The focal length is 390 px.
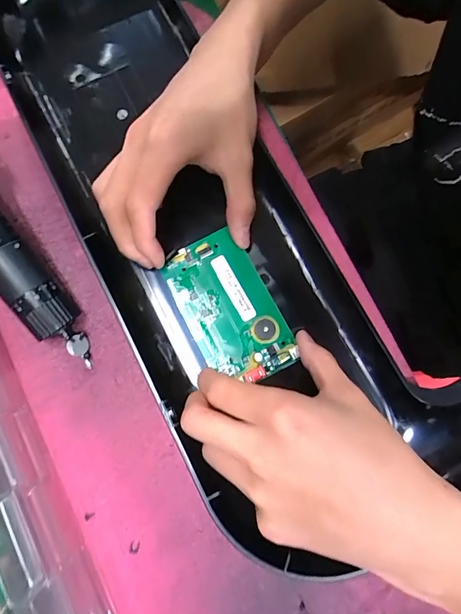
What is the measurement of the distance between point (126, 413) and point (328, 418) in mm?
142

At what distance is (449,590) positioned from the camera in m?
0.18

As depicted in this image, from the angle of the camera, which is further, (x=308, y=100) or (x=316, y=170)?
(x=316, y=170)

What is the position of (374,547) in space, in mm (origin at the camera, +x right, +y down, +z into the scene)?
(67, 111, 180)

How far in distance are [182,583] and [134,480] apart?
7.0 centimetres

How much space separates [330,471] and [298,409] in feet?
0.10

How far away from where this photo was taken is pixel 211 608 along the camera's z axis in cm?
24.6

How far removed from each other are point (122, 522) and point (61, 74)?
0.34 m

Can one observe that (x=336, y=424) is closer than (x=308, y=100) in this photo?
Yes

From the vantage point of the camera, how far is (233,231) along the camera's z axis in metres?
0.27

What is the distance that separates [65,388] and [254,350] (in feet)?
0.44

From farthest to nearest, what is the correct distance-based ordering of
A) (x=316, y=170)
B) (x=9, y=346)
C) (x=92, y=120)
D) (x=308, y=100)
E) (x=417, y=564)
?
(x=316, y=170), (x=308, y=100), (x=92, y=120), (x=9, y=346), (x=417, y=564)

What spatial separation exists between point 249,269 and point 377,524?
0.553ft

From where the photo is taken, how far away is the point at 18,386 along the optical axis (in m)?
0.27

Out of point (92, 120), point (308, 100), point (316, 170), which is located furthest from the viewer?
point (316, 170)

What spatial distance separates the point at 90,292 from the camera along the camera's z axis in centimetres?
28.4

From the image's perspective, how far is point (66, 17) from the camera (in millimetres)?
324

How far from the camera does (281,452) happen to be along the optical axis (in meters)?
0.19

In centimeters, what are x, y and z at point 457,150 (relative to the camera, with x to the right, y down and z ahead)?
(21.1, -14.6, 36.3)

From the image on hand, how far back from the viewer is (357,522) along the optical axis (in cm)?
18.0

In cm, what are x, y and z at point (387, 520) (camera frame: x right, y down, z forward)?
(7.2, 9.8, 17.9)

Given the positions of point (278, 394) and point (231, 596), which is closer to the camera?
point (278, 394)

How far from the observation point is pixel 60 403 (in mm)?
268
